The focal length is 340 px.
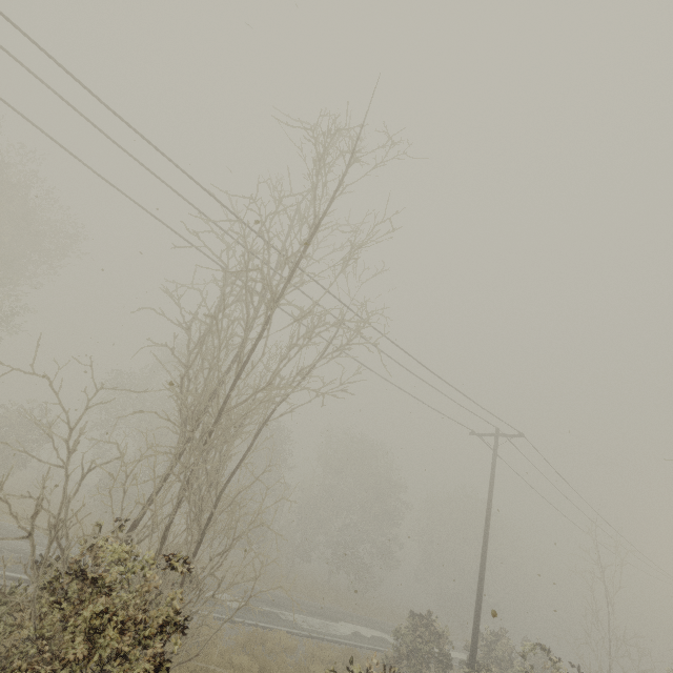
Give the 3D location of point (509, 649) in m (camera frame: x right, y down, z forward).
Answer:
(9.22, 16.68, 17.94)

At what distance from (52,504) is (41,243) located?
1863 centimetres

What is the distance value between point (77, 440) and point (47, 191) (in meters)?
24.9

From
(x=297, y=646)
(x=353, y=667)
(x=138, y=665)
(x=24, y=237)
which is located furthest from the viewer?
(x=24, y=237)

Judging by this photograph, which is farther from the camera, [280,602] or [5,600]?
[280,602]

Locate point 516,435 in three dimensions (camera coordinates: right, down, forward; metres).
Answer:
(9.28, 5.11, 17.31)

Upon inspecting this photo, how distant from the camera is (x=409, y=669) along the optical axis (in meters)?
15.2

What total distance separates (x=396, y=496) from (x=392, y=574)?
1825 cm

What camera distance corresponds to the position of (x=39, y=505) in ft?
19.5

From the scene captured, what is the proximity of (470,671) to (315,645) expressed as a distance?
7168 mm

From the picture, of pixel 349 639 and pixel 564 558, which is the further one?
pixel 564 558

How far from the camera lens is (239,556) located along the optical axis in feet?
102

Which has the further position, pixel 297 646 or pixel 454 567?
pixel 454 567

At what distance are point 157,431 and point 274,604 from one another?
45.3ft

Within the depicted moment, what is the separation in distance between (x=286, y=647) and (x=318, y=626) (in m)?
5.75

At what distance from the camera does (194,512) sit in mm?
8570

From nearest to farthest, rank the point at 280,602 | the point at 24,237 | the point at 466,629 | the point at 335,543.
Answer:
the point at 280,602, the point at 24,237, the point at 335,543, the point at 466,629
